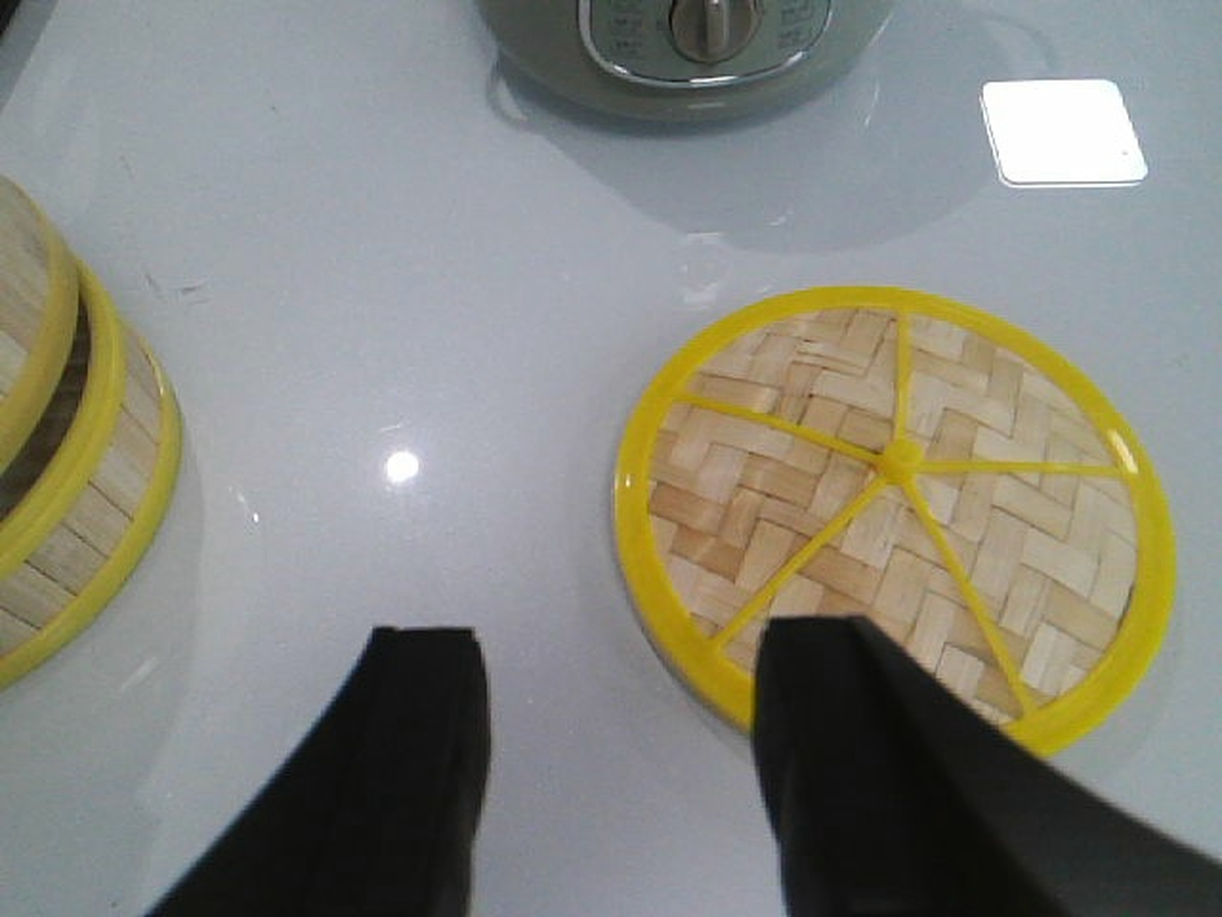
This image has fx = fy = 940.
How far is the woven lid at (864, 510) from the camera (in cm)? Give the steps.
True span ≈ 21.9 cm
Edge pixels: (617, 489), (1171, 538)
Span in pixels = √((1171 - 617)² + (538 - 489)²) = 556 px
Depth = focal length · true span / span in pixels = 940 · 21.9 / 556 = 37.0 cm
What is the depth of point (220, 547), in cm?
40.6
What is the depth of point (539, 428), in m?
0.431
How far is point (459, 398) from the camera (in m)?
0.441
